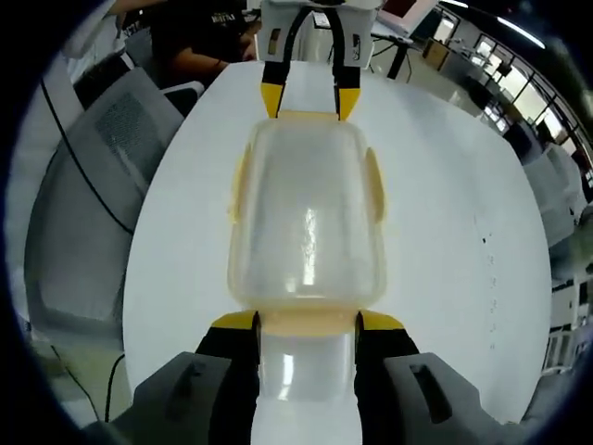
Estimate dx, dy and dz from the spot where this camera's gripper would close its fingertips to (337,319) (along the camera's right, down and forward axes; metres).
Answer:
(0.009, 0.002, -0.017)

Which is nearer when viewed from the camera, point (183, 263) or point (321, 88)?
point (183, 263)

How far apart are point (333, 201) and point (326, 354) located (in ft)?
0.546

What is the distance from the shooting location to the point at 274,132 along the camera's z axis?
0.215 metres

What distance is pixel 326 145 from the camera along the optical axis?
215 mm

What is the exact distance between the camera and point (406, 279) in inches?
8.63

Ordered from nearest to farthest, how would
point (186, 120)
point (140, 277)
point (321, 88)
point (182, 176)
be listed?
point (140, 277) < point (182, 176) < point (186, 120) < point (321, 88)

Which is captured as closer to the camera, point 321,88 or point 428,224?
point 428,224

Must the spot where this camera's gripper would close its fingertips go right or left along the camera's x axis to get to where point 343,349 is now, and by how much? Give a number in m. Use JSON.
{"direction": "right", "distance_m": 0.032}

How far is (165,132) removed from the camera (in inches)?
10.65

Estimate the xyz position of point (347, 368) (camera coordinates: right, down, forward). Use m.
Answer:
(0.049, 0.162, 0.177)

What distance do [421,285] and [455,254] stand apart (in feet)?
0.295

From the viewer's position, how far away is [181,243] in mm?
212

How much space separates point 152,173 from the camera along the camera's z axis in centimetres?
26.0

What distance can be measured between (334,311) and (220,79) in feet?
1.762

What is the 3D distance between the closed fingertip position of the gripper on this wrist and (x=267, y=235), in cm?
8.2

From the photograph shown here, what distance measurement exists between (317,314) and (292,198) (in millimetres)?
116

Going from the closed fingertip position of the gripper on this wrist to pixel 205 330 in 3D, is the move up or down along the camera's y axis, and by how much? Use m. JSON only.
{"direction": "down", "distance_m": 0.063}

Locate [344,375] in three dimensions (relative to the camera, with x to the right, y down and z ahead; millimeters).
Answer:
(45, 171, 173)

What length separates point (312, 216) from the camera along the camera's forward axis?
18.7 cm

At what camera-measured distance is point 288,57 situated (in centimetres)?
12.5

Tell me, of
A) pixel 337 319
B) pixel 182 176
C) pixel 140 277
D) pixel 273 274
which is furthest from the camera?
pixel 182 176

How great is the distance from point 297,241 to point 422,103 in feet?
1.728

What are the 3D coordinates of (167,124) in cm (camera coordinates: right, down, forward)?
(-26.1, -19.3, 27.0)

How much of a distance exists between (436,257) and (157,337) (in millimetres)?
393

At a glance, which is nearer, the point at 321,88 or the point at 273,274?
the point at 273,274

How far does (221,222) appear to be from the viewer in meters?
0.226
